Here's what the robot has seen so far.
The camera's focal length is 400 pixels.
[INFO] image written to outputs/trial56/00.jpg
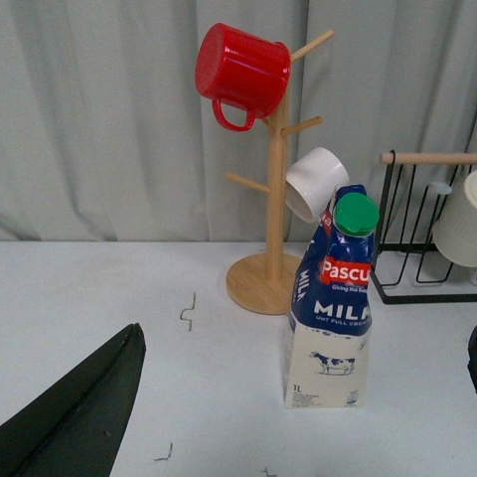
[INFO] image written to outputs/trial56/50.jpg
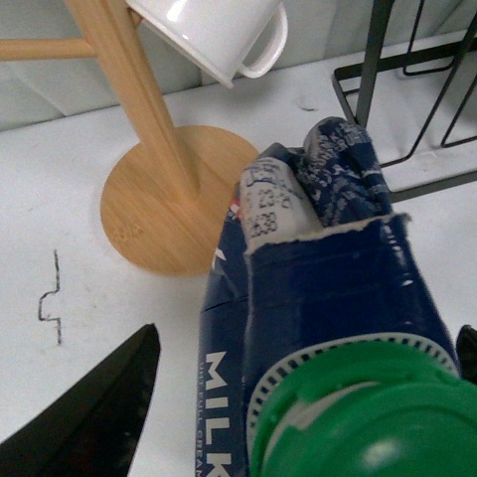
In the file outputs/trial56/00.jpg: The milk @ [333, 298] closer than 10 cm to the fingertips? No.
